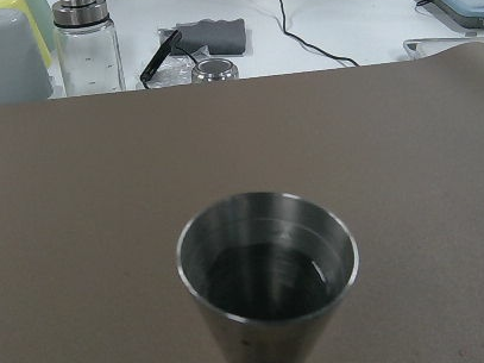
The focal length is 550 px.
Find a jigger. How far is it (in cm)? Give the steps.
Position in the image: (266, 258)
Edge pixels: (238, 195), (309, 351)
Span in the image = √((309 - 238)² + (351 - 195)²) = 171 px
True span ≈ 4.8 cm
Depth = focal length × true span / span in the image = 550 × 4.8 / 171 = 15.4 cm
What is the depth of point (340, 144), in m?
0.402
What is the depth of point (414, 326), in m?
0.261
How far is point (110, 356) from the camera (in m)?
0.254
